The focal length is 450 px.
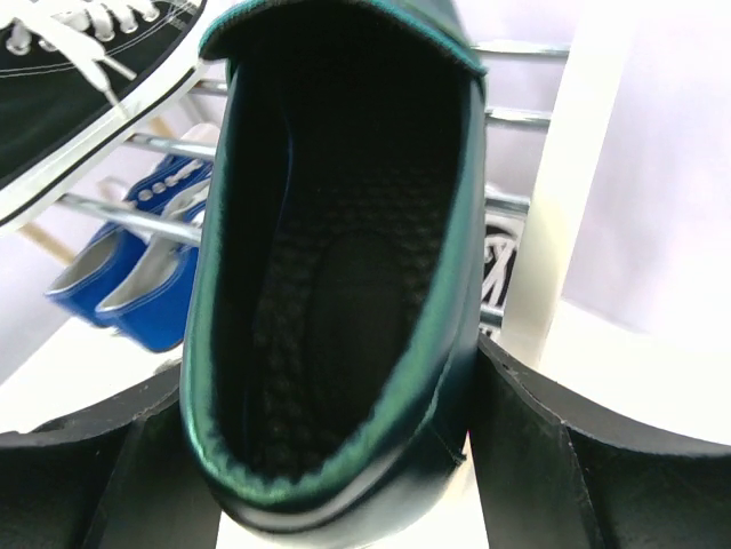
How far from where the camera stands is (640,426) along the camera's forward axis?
2.90 inches

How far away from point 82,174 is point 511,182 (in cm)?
35.1

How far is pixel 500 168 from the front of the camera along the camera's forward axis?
42.3 centimetres

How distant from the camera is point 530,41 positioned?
1.047ft

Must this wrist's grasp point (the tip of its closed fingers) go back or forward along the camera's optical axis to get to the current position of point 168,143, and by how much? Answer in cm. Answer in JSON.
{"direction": "forward", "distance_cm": 14.6}

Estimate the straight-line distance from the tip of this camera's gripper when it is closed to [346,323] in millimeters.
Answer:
6

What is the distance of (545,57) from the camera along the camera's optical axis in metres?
0.300

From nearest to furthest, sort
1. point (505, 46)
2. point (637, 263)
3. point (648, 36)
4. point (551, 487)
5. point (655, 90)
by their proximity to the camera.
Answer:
1. point (551, 487)
2. point (648, 36)
3. point (655, 90)
4. point (505, 46)
5. point (637, 263)

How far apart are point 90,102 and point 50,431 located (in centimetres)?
26.0

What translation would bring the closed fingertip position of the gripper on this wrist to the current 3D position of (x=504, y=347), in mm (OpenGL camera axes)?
(54, -5, -12)

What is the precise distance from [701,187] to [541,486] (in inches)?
13.66

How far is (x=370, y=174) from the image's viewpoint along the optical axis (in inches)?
6.65

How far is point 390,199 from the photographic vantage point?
0.546 ft

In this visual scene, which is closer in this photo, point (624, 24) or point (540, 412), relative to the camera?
point (540, 412)

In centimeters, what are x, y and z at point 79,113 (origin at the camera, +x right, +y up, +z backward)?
(-16.9, 9.7, -26.1)

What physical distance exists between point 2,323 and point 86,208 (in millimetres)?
556

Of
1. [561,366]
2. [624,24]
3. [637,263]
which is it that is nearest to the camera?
[624,24]

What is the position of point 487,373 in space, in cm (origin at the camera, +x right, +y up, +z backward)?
(3.1, -2.4, -11.4)

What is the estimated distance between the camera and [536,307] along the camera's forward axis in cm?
15.0

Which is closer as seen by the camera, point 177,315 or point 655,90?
point 655,90

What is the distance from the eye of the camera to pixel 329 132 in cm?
16.7

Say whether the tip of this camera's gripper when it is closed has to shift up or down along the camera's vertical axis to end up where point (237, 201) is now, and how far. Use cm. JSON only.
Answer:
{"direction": "up", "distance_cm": 4.2}

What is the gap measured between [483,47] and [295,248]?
262 mm

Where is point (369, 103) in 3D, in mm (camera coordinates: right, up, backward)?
(2, 65, -167)

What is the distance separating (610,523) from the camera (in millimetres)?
62

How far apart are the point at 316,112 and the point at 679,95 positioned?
10.39 inches

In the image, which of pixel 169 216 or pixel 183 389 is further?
pixel 169 216
